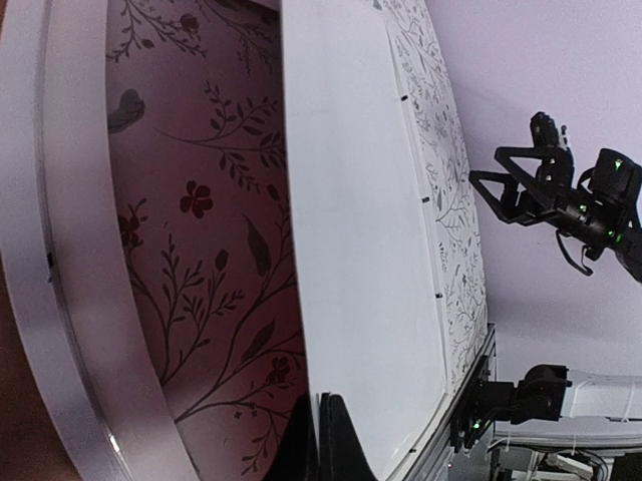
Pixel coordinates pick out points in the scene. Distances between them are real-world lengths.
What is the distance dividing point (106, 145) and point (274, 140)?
0.317ft

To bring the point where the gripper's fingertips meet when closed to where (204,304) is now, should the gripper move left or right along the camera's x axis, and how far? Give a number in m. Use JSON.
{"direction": "left", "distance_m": 0.049}

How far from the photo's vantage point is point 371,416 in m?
0.218

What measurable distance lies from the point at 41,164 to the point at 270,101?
12.9cm

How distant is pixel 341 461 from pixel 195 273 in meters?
0.102

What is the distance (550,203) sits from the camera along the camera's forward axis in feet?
1.007

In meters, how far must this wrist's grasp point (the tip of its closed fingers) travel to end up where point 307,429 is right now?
0.023

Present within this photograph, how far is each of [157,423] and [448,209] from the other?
408 millimetres

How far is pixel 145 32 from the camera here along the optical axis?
12.4 cm

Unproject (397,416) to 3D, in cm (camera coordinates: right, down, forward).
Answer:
(6.6, 15.0, 25.2)

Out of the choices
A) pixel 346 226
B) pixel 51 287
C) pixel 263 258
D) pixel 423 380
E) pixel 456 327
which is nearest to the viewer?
pixel 51 287

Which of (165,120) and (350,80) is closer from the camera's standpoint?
(165,120)

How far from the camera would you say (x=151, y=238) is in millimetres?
124

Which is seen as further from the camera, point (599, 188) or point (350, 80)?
point (599, 188)

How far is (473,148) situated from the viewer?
0.590 meters

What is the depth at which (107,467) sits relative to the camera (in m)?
0.084

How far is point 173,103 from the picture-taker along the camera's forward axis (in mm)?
136

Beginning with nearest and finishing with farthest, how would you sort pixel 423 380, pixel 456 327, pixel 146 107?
pixel 146 107 < pixel 423 380 < pixel 456 327

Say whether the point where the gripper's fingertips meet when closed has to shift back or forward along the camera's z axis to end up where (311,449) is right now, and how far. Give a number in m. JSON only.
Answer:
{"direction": "back", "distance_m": 0.028}

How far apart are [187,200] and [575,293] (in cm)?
67.1

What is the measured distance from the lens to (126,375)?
103 mm

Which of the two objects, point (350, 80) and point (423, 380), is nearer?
point (350, 80)

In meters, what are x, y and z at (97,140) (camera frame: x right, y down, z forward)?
(-0.081, -0.035, 0.105)

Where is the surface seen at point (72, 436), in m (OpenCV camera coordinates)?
(-0.079, 0.065, 0.077)

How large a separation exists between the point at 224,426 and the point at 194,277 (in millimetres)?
71

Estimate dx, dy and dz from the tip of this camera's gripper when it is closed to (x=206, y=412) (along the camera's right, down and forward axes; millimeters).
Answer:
(-50, 26, 38)

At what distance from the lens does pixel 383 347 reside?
9.59 inches
